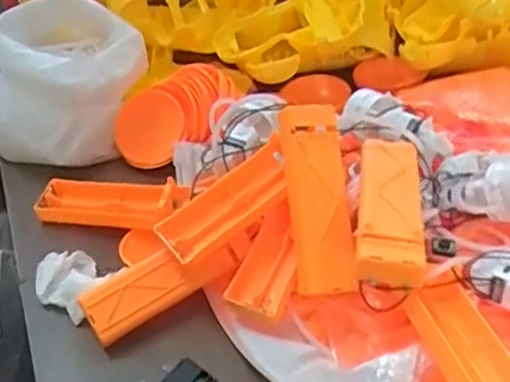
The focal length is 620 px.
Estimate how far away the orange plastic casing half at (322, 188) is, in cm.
36.5
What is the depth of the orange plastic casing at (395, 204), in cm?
35.0
